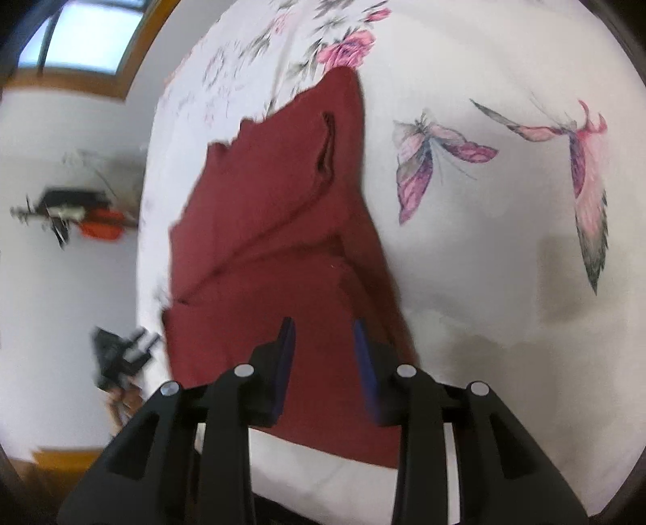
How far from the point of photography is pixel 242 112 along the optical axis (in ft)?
1.222

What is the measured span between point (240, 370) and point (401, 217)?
142 millimetres

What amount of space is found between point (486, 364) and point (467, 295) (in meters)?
0.049

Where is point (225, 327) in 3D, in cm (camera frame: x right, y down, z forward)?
(-13.7, 8.5, 31.1)

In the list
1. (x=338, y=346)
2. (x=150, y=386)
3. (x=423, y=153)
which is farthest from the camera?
(x=150, y=386)

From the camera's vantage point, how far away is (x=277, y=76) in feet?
1.003

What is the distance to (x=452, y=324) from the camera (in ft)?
0.473

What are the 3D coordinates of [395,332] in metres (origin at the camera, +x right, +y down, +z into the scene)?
(0.049, 0.048, 0.166)

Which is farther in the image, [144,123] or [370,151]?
[144,123]

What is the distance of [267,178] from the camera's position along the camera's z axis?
0.276 m

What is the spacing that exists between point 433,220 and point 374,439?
7.20 inches

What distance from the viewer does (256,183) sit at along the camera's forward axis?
0.954 feet

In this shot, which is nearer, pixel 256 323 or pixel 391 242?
pixel 391 242

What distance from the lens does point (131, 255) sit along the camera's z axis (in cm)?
185.3

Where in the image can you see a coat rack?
(69, 214)

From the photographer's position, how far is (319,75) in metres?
0.237

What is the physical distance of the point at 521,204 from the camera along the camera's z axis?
114mm

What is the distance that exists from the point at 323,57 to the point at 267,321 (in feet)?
1.093
